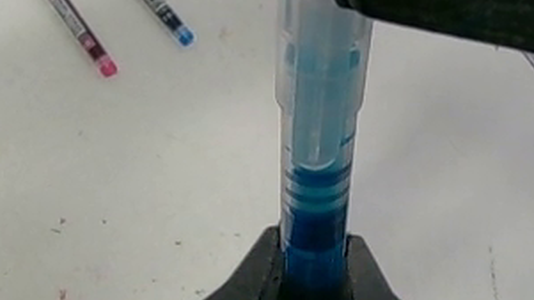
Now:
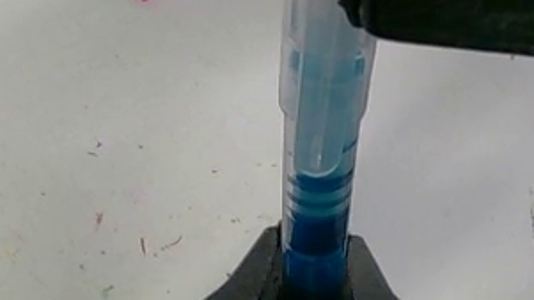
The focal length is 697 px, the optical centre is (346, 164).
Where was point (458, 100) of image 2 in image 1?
[417, 162]
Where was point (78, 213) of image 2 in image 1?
[42, 291]
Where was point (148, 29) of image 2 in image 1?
[111, 104]
